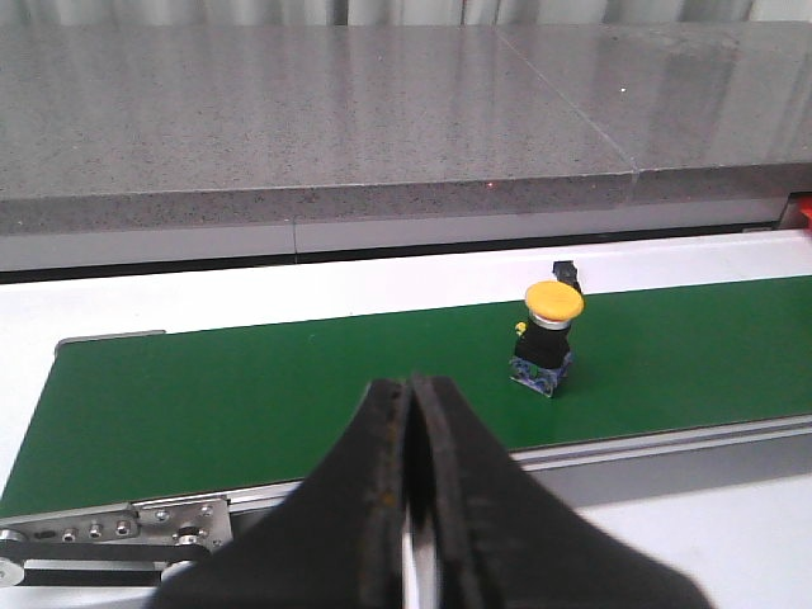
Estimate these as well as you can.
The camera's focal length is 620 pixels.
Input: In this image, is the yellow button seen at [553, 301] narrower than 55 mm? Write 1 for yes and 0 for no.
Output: 1
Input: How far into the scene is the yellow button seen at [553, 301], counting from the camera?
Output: About 0.404 m.
